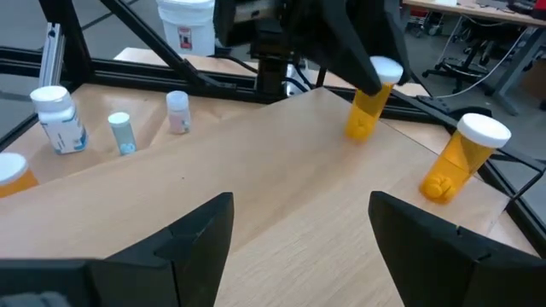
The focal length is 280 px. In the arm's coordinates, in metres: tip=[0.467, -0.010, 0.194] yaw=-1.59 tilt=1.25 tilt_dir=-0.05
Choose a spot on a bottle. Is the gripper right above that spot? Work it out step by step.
Bottle: pixel (368, 104)
Where the gripper would land: (283, 271)
Offset right in the image: about 0.065 m
Offset up in the image: about 0.120 m
Image right, in the arm's axes = (cos(yaw), sin(yaw)) = (cos(-1.59), sin(-1.59)) = (-0.019, -1.000)
Image up, in the arm's axes = (-sin(yaw), cos(yaw)) = (1.000, -0.019)
Move = offset right * image right + offset up * image up = 0.065 * (-0.019, -1.000) + 0.120 * (1.000, -0.019) = (0.119, -0.067) m
Target = tip + move = (0.467, -0.010) + (0.119, -0.067) = (0.586, -0.077) m
Distance to move = sqrt(0.119^2 + (-0.067)^2) = 0.137 m
Lined up (within 0.02 m)? 0.137 >= 0.02, so no
